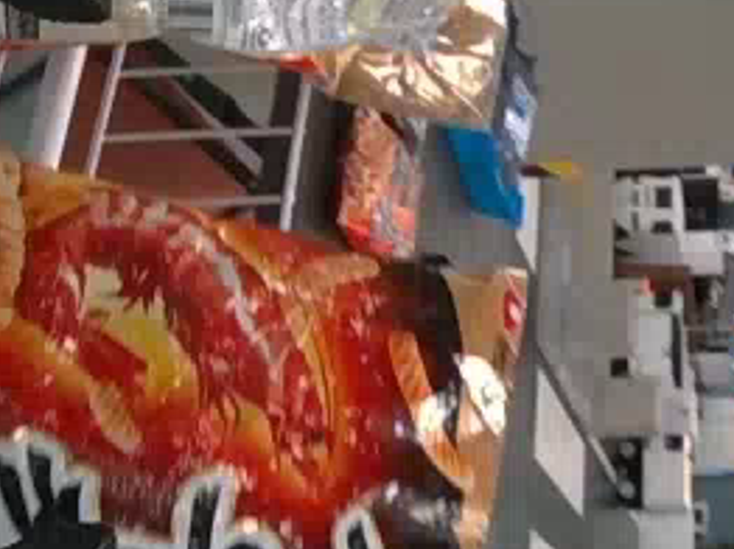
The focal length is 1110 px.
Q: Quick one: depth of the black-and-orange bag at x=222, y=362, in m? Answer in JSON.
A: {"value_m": 0.266}
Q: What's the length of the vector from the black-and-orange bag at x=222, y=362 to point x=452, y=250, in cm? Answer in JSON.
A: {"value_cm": 136.7}
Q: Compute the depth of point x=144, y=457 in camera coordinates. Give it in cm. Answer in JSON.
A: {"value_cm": 25.5}
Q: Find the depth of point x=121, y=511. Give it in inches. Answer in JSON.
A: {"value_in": 9.9}
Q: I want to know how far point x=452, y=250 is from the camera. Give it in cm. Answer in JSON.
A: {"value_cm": 162.2}
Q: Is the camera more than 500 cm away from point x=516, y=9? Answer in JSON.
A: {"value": false}
